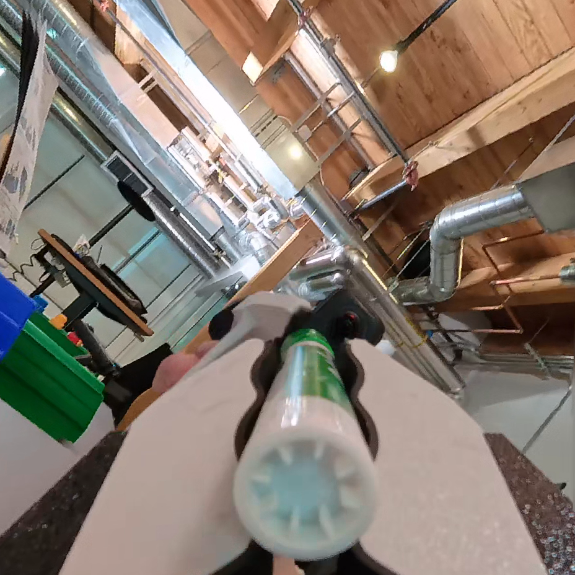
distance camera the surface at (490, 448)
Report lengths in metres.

approximately 0.084 m

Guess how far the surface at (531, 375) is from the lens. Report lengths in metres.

approximately 3.870 m

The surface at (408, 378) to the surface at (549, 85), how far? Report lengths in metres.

approximately 2.894 m

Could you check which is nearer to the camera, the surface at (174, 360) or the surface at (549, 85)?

the surface at (174, 360)

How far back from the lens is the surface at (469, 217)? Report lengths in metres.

approximately 2.918 m

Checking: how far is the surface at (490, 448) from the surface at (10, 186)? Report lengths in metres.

approximately 1.192 m

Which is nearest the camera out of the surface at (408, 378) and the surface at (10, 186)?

the surface at (408, 378)

